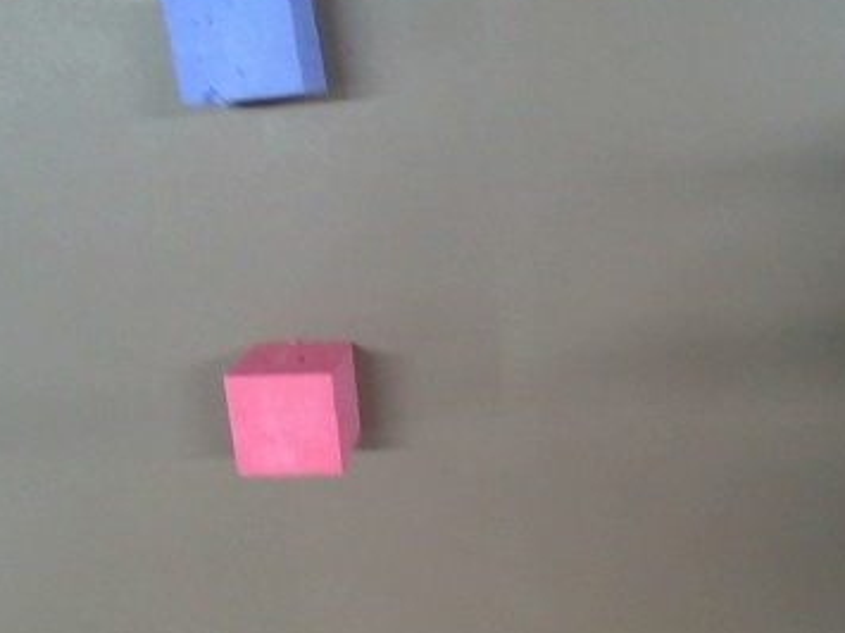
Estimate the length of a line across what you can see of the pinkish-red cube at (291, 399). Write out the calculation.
Physical size ≈ 7.7 cm
Opposite edges: (291, 343), (291, 474)
Size in pixels = 474 − 343 = 131 px
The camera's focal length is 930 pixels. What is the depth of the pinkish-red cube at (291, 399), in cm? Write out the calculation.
Distance from the camera = focal length × physical size / size in pixels = 930 × 7.7 / 131 = 54.7 cm
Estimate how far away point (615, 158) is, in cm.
51.0
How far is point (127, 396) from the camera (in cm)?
57.0
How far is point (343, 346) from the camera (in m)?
0.544
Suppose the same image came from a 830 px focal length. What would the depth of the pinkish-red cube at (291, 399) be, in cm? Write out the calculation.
Distance from the camera = focal length × physical size / size in pixels = 830 × 7.7 / 131 = 48.8 cm
